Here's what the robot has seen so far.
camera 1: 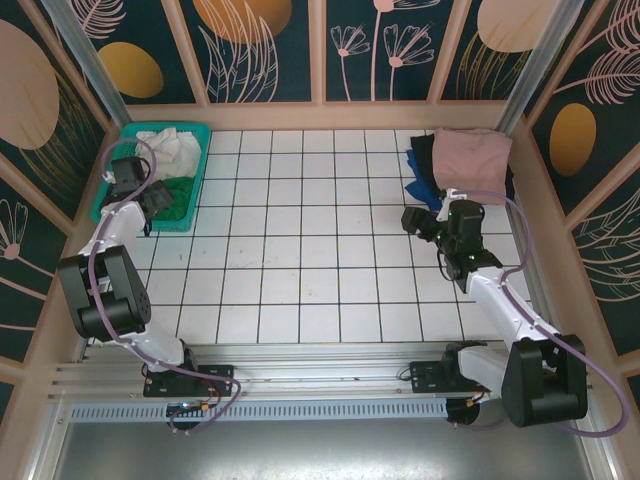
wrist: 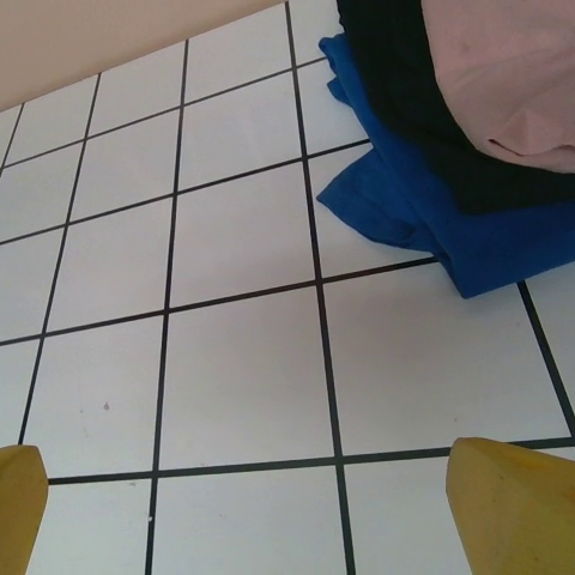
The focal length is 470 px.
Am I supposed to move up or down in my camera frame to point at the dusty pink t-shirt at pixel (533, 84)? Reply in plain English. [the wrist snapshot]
Judging by the wrist camera, the tool tip reaches alignment with the dusty pink t-shirt at pixel (533, 84) by moving up.
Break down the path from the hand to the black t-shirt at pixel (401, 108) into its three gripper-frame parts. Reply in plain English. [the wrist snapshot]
Relative to the gripper's fingertips, the black t-shirt at pixel (401, 108) is positioned 9.5 cm right, 4.6 cm up and 22.3 cm forward.
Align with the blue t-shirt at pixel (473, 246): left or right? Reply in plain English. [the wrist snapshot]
Horizontally, the blue t-shirt at pixel (473, 246) is offset from the gripper to the right.
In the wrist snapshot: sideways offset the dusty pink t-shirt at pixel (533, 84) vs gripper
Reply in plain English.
To line the gripper up with the dusty pink t-shirt at pixel (533, 84), it needs to move 13.0 cm right.
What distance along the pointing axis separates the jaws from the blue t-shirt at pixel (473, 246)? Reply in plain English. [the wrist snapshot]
Along the tool axis, the blue t-shirt at pixel (473, 246) sits beyond the tool tip by 14.6 cm.
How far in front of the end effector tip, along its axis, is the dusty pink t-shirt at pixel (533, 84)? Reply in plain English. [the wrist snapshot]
For the fingertips to be even with the dusty pink t-shirt at pixel (533, 84), the arm must advance 15.8 cm.
